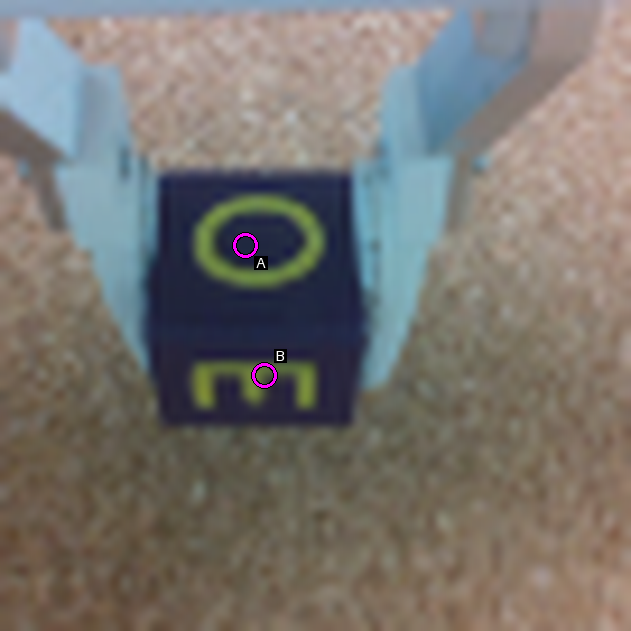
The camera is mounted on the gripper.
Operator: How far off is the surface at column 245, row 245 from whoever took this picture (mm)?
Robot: 171 mm
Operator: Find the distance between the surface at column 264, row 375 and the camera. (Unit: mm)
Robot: 173 mm
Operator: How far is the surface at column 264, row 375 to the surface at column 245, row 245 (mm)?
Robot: 23 mm
